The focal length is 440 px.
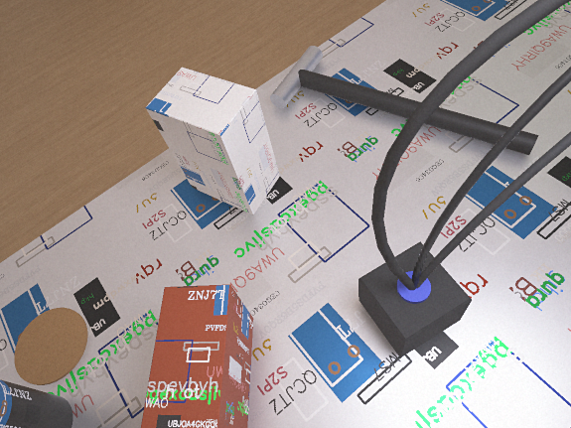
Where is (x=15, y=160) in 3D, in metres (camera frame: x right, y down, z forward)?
(-1.162, -0.231, 1.830)

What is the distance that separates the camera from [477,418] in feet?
1.32

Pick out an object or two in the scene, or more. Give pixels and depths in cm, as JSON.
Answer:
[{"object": "box", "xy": [216, 137], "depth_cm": 42.9}, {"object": "hammer", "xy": [390, 103], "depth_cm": 58.2}, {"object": "coaster", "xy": [51, 346], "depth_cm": 49.5}]

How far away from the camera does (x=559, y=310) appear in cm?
43.9

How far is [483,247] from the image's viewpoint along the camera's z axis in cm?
48.4

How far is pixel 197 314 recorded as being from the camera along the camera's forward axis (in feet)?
1.26

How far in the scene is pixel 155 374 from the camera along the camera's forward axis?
36.3cm

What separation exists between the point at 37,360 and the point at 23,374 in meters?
0.02

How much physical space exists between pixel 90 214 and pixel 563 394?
575 millimetres

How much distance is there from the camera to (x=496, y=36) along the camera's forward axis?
0.694 feet

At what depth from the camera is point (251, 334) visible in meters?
0.47

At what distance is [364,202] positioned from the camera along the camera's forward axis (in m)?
0.54

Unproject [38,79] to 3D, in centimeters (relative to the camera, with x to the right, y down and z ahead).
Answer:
(-122.0, -66.2, 210.2)

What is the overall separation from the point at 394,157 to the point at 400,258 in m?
0.19
